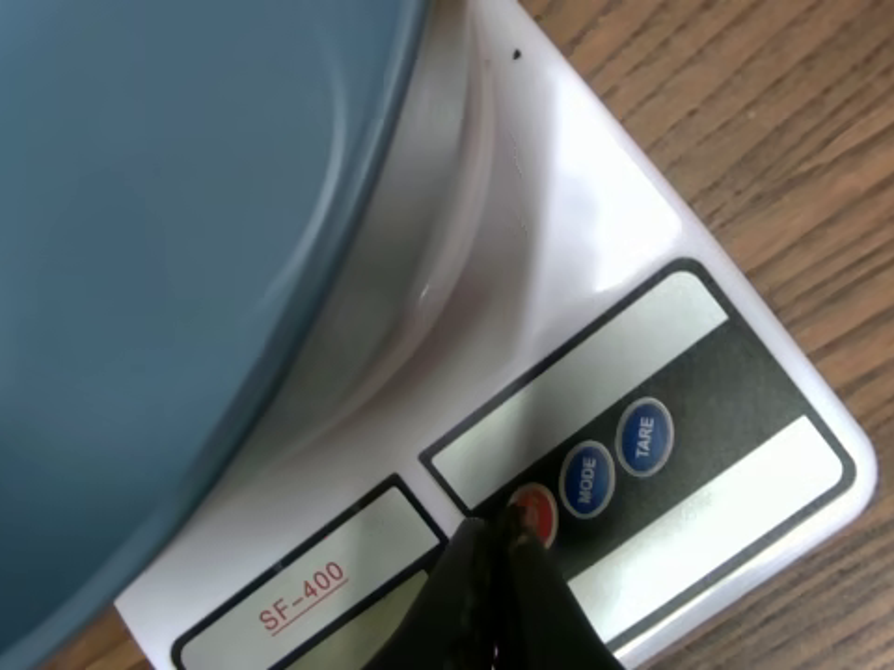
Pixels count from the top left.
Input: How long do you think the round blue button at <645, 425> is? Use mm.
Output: 15 mm.
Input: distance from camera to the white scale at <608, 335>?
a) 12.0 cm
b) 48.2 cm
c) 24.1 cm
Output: a) 12.0 cm
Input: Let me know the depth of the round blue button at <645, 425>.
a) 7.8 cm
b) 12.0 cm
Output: b) 12.0 cm
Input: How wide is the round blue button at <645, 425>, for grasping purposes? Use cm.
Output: 1.1 cm.
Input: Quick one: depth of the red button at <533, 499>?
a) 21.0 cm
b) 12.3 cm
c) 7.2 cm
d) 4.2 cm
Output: b) 12.3 cm
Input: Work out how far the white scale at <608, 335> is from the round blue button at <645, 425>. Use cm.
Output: 1.9 cm.
